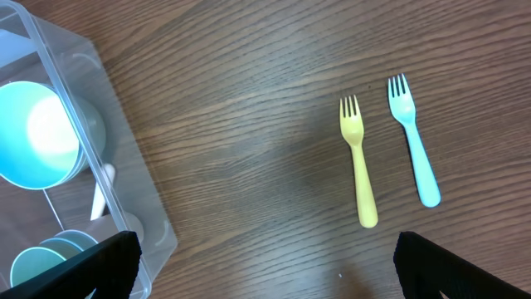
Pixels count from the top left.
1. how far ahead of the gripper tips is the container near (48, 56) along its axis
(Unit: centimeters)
approximately 18.3 centimeters
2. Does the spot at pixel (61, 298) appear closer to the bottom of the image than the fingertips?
yes
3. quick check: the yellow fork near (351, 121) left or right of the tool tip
right
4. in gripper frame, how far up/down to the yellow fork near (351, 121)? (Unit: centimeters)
down: 2.9 centimeters
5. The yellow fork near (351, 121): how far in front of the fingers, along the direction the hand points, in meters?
approximately 0.223 meters
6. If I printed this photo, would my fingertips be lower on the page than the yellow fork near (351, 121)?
yes
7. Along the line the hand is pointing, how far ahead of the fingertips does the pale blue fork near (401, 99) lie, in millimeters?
approximately 223 millimeters
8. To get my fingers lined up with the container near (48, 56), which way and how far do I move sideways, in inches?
left: 7.8 inches
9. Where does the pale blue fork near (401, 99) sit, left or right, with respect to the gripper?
right
